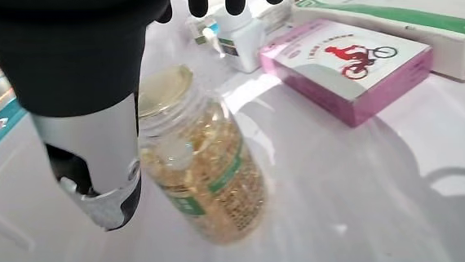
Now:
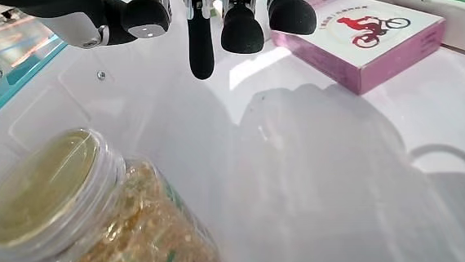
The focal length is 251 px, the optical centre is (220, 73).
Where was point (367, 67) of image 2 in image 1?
[359, 100]
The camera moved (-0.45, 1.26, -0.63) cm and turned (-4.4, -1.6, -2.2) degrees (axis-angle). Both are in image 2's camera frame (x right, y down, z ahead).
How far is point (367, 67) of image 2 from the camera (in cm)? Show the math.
Match in image 1: (359, 100)
Lens distortion: small
Corrected for the turn = (359, 100) rotated by (4.4, 1.6, 2.2) degrees = (367, 86)
Disparity in y = 86 − 67 = 19 px
Pixels from centre = 86 − 73 = 13 px
Depth = (focal length × move down − pixels from centre × move ahead) ÷ disparity = (251 × 1.26 − 13 × (-0.63)) ÷ 19 = (316.26 − (-8.19)) ÷ 19 = 324.45 ÷ 19 = 17.1 cm
